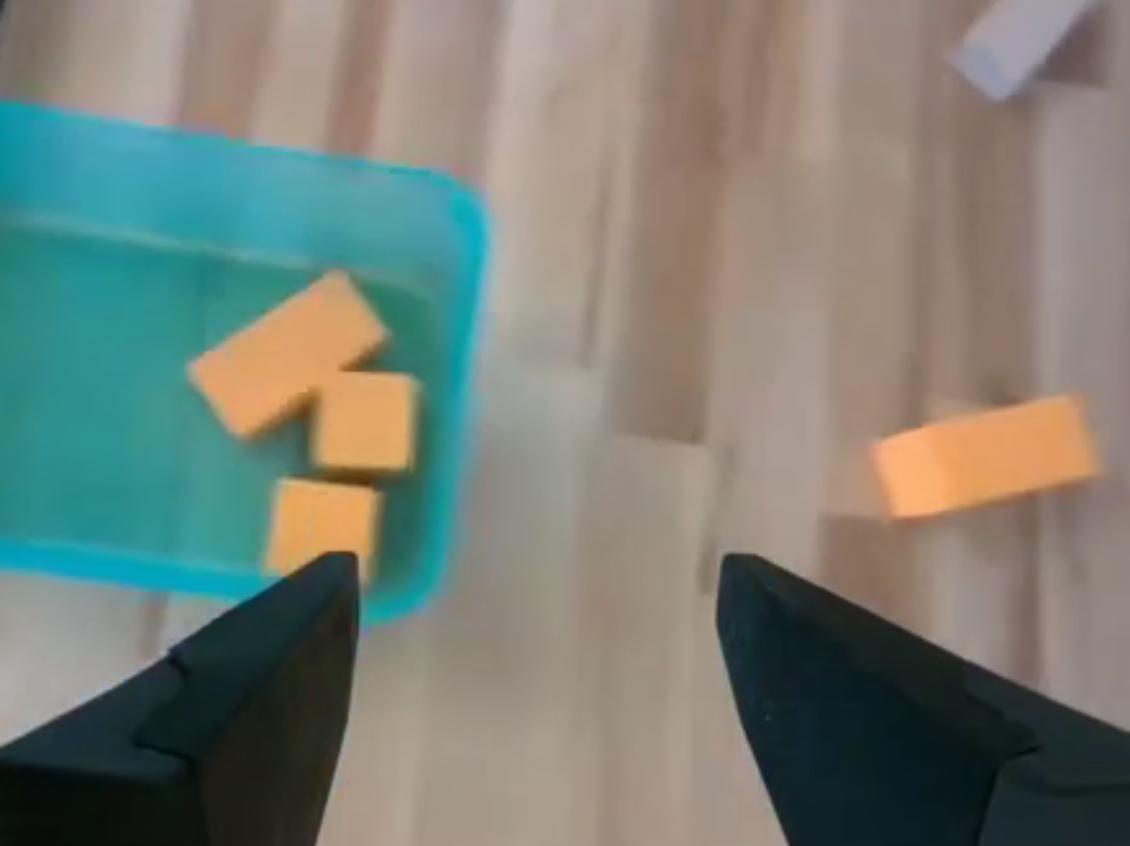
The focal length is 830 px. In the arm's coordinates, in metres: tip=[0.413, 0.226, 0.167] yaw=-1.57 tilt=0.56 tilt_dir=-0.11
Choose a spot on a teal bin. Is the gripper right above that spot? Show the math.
Teal bin: pixel (103, 365)
Where the gripper would land: (473, 614)
Offset right in the picture ≈ -0.126 m
Offset up in the picture ≈ 0.083 m
Picture right, in the arm's axes = (cos(yaw), sin(yaw)) = (cos(-1.57), sin(-1.57)) = (0.001, -1.000)
Picture up, in the arm's axes = (-sin(yaw), cos(yaw)) = (1.000, 0.001)
Move = offset right × picture right + offset up × picture up = -0.126 × (0.001, -1.000) + 0.083 × (1.000, 0.001) = (0.083, 0.126) m
Target = tip + move = (0.413, 0.226) + (0.083, 0.126) = (0.496, 0.352) m
Distance to move = √(0.083² + 0.126²) = 0.151 m
Lined up (within 0.02 m)? 0.151 ≥ 0.02, so no
